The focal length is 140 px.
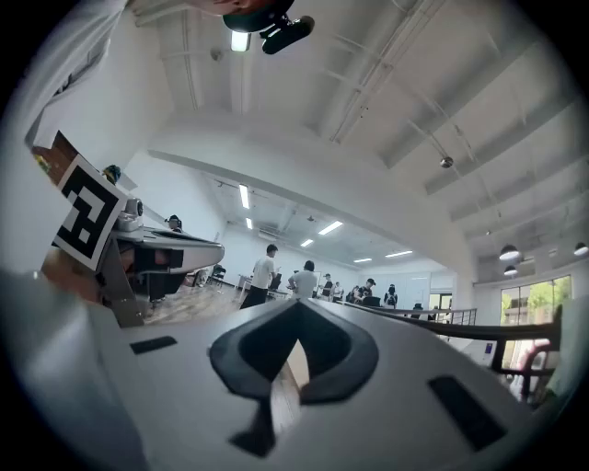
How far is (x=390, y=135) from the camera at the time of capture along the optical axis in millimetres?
1858

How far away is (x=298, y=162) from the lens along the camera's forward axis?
1.841 metres

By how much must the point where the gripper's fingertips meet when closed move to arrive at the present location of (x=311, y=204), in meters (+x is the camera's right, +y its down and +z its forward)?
(0.200, -0.431, 1.790)

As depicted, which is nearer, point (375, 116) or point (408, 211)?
point (375, 116)

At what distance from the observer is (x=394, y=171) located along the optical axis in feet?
7.791

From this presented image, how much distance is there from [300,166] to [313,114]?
99.8cm

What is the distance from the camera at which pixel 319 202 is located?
179.8 cm

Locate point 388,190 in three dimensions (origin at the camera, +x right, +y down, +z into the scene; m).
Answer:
(1.645, -0.740, 2.184)

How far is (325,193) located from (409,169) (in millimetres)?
2220

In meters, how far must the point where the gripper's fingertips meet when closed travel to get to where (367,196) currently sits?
2.291

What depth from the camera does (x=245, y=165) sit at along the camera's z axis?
164.8cm

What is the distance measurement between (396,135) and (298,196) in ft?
6.831

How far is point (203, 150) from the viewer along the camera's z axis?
61.23 inches

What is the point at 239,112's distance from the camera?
181.1 centimetres

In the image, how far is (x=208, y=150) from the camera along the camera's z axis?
5.155 ft

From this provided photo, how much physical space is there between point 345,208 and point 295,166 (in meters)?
0.899

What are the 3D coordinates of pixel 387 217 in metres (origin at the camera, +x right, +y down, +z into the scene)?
(1.484, -0.235, 2.038)

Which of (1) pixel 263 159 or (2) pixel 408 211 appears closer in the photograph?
(1) pixel 263 159

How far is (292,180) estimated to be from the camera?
175.3 centimetres

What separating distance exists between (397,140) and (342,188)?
148.5 centimetres

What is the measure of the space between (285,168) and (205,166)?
1115 mm

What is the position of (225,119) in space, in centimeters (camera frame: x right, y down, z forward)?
(-119.1, -185.0, 174.0)

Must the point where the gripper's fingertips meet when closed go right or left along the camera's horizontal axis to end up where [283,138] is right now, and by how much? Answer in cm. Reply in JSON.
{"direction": "left", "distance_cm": 20.4}
